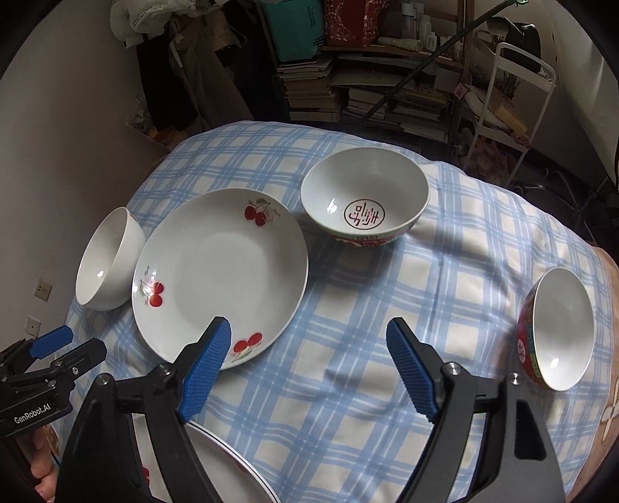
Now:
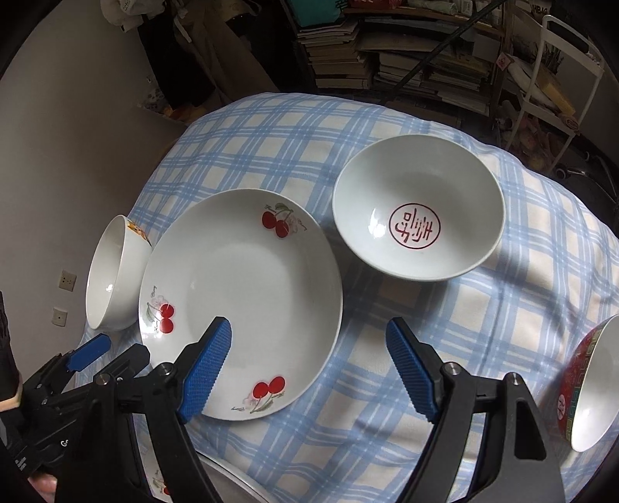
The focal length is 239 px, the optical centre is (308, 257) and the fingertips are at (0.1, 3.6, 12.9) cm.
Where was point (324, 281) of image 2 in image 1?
[294, 253]
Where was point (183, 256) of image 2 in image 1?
[175, 244]
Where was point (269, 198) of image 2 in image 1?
[251, 195]
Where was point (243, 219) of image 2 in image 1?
[229, 213]
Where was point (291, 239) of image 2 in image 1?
[267, 226]
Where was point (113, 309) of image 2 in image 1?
[104, 290]
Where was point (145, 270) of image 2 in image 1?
[140, 254]
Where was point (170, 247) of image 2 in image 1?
[163, 238]
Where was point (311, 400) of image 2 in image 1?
[285, 351]
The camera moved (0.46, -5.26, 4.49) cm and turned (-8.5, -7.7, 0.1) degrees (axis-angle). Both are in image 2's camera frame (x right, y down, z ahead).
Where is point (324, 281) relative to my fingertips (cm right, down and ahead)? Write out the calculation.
In image 1: (294, 253)
Lens distortion: small
Corrected for the turn = (294, 253) rotated by (8.5, 7.7, -0.1) degrees = (326, 217)
Parallax in y = 217 - 281 = -64 px
Pixels from centre = 217 - 257 = -40 px
Depth = (focal length * move down - pixels from centre * move ahead) / parallax = (239 * (-5.26) - (-40) * 4.49) / (-64) = (-1257.14 - (-179.6)) / (-64) = -1077.54 / (-64) = 16.8 cm
Right of the camera = (x - centre x) * depth / focal length = (324 - 308) * 16.8 / 239 = 1.1 cm
Down from the camera = (y - centre y) * depth / focal length = (281 - 257) * 16.8 / 239 = 1.7 cm
From the fingertips = (right, down, depth) - fingertips = (1.1, 1.7, 16.8) - (0.1, 3.6, 12.9) = (1.0, -1.9, 3.9) cm
Between the fingers? no
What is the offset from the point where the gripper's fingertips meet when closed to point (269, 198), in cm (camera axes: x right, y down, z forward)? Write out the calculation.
In image 1: (251, 195)
Lens distortion: small
Corrected for the turn = (251, 195) rotated by (8.5, 7.7, -0.1) degrees = (282, 157)
Parallax in y = 157 - 198 = -41 px
Pixels from centre = 157 - 257 = -100 px
Depth = (focal length * move down - pixels from centre * move ahead) / parallax = (239 * (-5.26) - (-100) * 4.49) / (-41) = (-1257.14 - (-449)) / (-41) = -808.14 / (-41) = 19.7 cm
Right of the camera: about -3.4 cm
Down from the camera: about -5.0 cm
From the fingertips = (right, down, depth) - fingertips = (-3.4, -5.0, 19.7) - (0.1, 3.6, 12.9) = (-3.5, -8.6, 6.8) cm
Between the fingers? no
